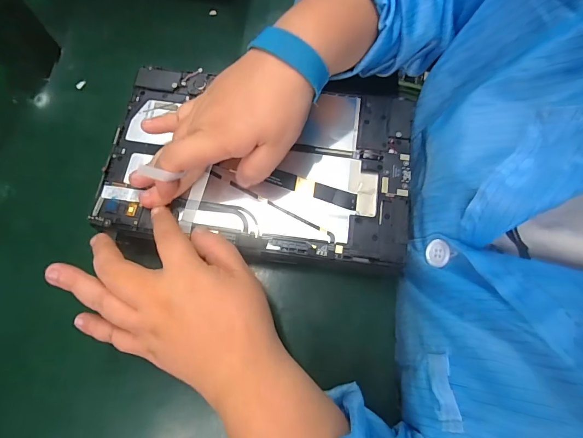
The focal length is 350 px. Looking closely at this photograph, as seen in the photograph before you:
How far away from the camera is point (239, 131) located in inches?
8.84

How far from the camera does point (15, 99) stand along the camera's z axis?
0.335 m

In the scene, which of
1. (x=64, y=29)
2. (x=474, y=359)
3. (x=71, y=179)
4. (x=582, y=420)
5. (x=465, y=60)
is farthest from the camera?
(x=64, y=29)

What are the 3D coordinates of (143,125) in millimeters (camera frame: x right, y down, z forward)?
(-109, -69, 257)

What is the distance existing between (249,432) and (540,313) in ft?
0.529

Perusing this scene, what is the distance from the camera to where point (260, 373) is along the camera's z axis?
200 mm

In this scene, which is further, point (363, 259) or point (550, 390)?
point (363, 259)

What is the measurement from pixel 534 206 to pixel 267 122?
0.512ft

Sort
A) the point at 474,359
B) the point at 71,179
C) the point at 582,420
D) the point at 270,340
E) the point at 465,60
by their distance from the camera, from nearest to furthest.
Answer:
the point at 582,420, the point at 474,359, the point at 270,340, the point at 465,60, the point at 71,179

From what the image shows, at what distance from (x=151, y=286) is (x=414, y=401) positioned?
18.4 cm

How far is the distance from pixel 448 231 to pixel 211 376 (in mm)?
177

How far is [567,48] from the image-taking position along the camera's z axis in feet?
0.597

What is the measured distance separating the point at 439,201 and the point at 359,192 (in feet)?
0.193

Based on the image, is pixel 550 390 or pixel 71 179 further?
pixel 71 179

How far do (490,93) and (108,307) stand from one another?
274 millimetres

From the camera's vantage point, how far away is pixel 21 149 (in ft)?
1.070

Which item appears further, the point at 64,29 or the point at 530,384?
the point at 64,29

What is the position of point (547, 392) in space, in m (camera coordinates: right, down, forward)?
(0.114, 0.077, 0.154)

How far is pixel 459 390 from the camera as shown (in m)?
0.192

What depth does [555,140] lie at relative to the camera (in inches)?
6.68

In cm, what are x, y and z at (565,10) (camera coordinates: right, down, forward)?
(15.0, -11.5, 19.1)

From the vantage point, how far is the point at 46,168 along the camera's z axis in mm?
322

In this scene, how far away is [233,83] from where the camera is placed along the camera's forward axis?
0.234 meters
